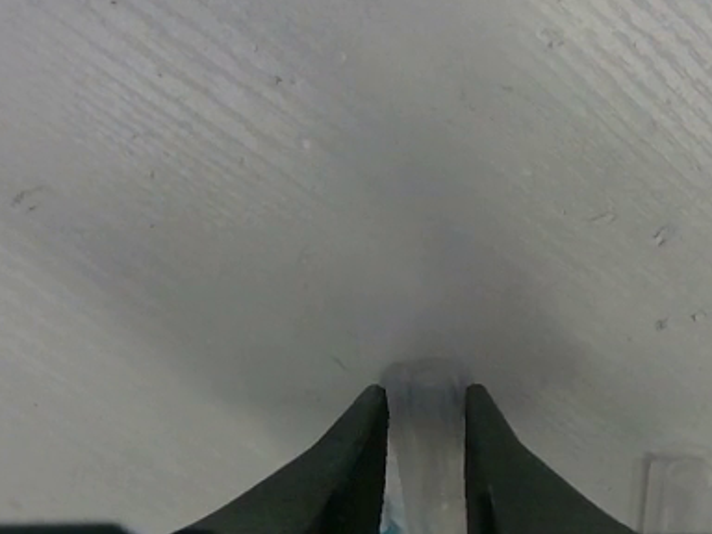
Query: How far into the scene is the spot at <627, 162>, counting from the camera in mm? Number only.
Result: 128
Query: Estimate the camera's range to the spot at <694, 516>. I need it in mm. Number only.
Result: 148
Query: How far back from the lens is the spot at <34, 366> in mm? Number only.
Result: 159
Query: Please estimate how far the spot at <627, 162> lies from the spot at <34, 366>. I need it in mm. Number only.
Result: 126
Query: Tell which is farther away: the spot at <177, 4> or the spot at <50, 464>.
Result: spot at <50, 464>
Query: Kindly provide the distance between the spot at <366, 358> and the spot at <694, 516>. I need it in mm. Number only.
Result: 81
Query: Checking: how far is the spot at <36, 381> from my camera right now in mm? Number only.
Result: 160
